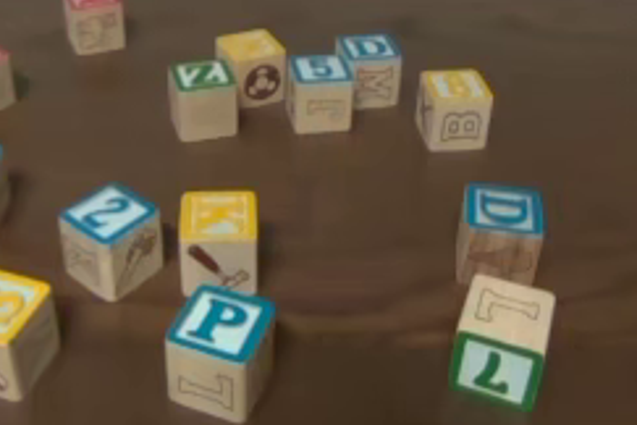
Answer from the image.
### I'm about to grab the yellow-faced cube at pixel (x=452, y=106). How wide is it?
3.7 centimetres

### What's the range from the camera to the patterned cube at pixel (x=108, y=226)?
33.3 centimetres

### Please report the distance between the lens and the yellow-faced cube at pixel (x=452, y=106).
42.7 centimetres

